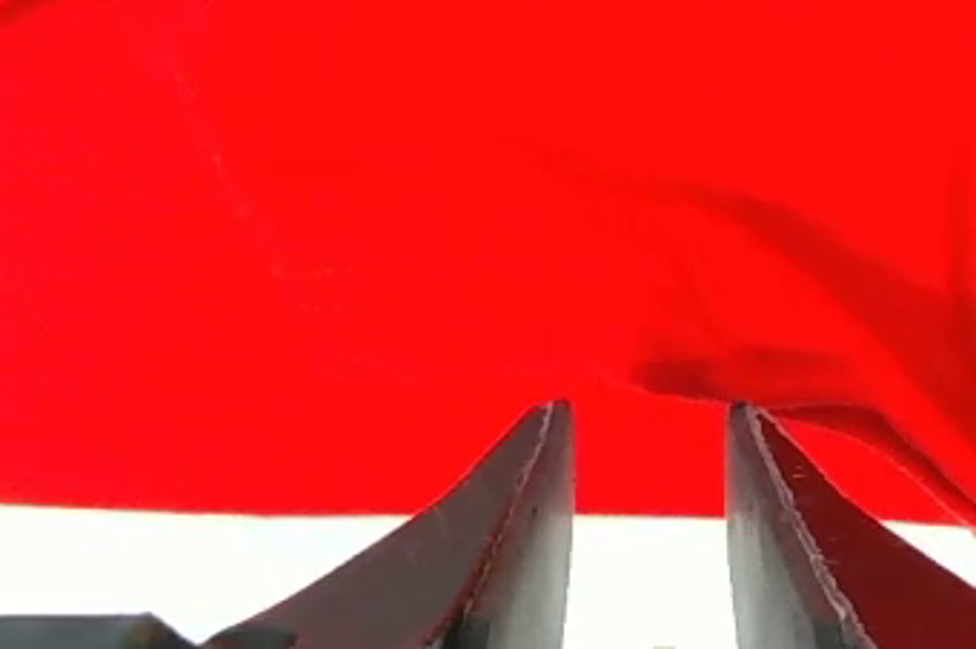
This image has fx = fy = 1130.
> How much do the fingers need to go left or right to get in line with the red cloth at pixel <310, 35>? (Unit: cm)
Roughly 4.6 cm to the left.
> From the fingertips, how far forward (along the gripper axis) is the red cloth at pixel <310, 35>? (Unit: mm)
Roughly 45 mm.
